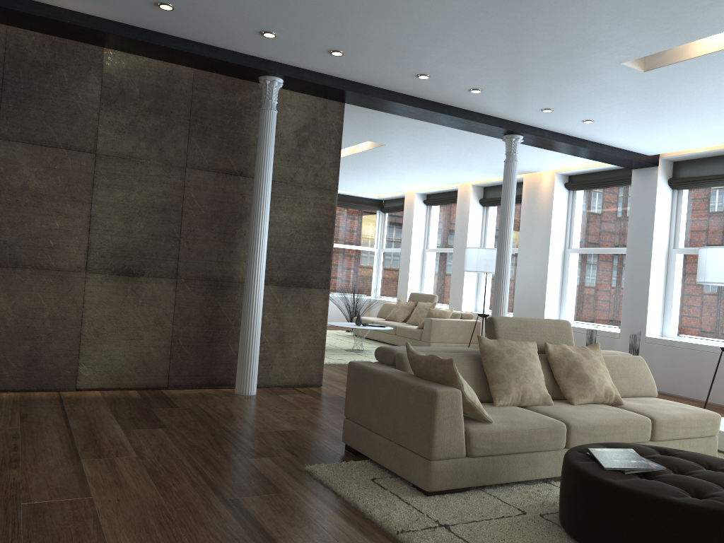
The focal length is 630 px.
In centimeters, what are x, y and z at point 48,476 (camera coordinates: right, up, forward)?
(-161, -105, 322)

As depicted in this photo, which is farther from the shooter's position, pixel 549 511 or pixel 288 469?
pixel 288 469

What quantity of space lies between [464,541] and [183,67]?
4620 mm

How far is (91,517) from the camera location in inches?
109

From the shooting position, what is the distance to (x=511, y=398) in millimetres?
4052

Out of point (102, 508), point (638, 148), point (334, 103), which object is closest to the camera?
point (102, 508)

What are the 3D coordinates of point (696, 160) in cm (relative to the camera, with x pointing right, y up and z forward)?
(427, 141, 801)

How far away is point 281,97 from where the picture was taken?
19.9 feet

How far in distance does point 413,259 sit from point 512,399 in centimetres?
916

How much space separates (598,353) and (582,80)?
7.87 ft

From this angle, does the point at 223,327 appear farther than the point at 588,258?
No

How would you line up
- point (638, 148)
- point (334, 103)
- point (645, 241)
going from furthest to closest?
point (645, 241), point (638, 148), point (334, 103)

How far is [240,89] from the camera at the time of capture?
587 centimetres

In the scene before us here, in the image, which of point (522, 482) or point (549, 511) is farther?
point (522, 482)

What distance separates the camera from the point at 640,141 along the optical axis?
734 cm

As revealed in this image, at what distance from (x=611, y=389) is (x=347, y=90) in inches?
138

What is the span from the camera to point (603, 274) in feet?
30.1

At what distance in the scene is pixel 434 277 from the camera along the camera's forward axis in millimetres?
12875

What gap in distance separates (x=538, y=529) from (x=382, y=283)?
38.5ft

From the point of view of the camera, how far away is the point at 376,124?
7.54 metres

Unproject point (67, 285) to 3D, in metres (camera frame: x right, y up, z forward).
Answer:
(-2.45, -0.12, 5.21)

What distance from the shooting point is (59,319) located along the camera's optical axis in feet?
17.0

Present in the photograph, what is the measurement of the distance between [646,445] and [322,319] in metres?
3.55
